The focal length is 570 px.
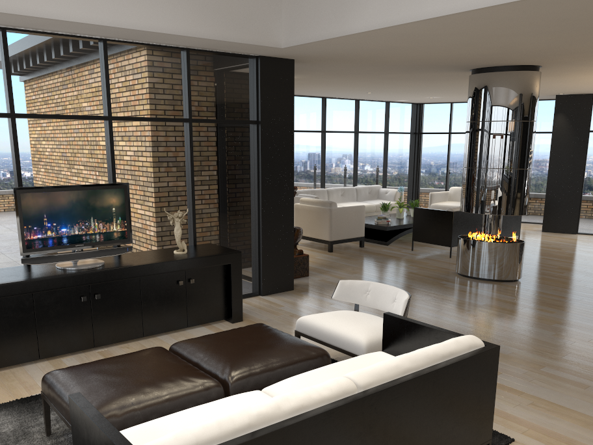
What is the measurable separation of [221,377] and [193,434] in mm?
1444

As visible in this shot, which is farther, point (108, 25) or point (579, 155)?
point (579, 155)

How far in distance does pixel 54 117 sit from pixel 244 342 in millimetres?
2882

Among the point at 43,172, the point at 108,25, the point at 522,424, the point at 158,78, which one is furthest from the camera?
the point at 158,78

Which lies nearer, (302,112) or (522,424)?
(522,424)

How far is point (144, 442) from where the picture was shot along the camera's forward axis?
2.47 meters

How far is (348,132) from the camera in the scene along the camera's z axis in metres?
13.0

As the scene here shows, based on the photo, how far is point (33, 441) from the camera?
11.2ft

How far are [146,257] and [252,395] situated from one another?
110 inches

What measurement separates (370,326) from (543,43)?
3365mm

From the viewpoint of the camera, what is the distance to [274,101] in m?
6.68

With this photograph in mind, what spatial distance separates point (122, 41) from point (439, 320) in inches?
164

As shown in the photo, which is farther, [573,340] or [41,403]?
[573,340]

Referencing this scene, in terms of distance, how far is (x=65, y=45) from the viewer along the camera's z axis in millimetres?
5320

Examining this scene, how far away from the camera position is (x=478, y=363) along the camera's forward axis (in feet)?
9.64

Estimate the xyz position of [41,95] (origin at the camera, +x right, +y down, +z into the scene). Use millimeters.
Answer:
(-2261, -1122, 5223)

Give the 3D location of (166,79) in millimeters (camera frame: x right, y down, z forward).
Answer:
(-1309, -1436, 5953)

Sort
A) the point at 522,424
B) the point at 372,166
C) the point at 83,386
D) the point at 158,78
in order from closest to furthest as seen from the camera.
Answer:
the point at 83,386, the point at 522,424, the point at 158,78, the point at 372,166

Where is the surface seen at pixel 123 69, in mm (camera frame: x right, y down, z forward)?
(-1661, -1452, 5663)

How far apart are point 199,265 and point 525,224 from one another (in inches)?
386

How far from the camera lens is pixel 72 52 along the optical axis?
5359mm

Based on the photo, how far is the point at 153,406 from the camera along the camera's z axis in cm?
304

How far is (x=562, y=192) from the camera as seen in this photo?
11.8 meters
